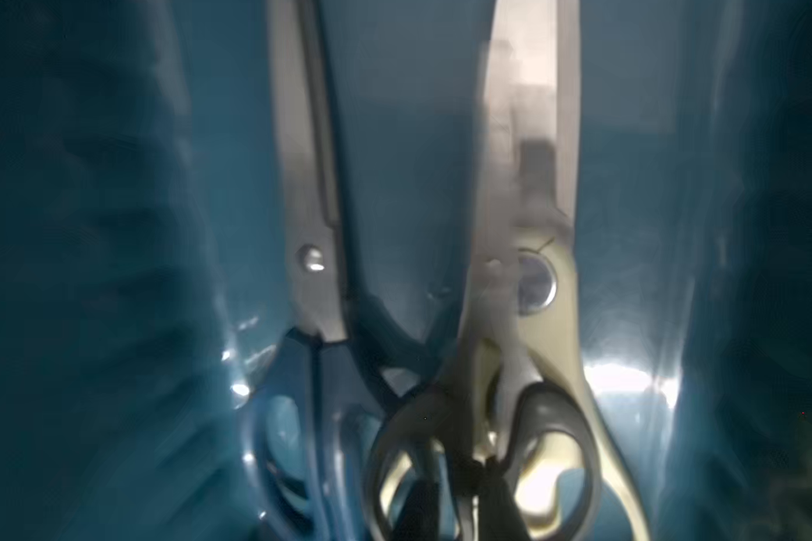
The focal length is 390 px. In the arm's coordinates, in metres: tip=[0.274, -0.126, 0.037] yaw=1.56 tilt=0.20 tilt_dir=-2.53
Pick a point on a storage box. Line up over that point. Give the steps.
Storage box: pixel (403, 139)
Where the gripper would land: (452, 497)
Gap right in the image ≈ -0.015 m
Gap up in the image ≈ 0.078 m
Image right, in the arm's axes = (cos(yaw), sin(yaw)) = (cos(1.56), sin(1.56)) = (0.011, 1.000)
Image up, in the arm's axes = (-sin(yaw), cos(yaw)) = (-1.000, 0.011)
Move = gap right × image right + gap up × image up = -0.015 × (0.011, 1.000) + 0.078 × (-1.000, 0.011) = (-0.078, -0.014) m
Goal = tip + move = (0.274, -0.126) + (-0.078, -0.014) = (0.196, -0.140) m
Distance to move = √((-0.078)² + (-0.014)²) = 0.079 m
Already lined up (within 0.02 m)? 0.079 ≥ 0.02, so no
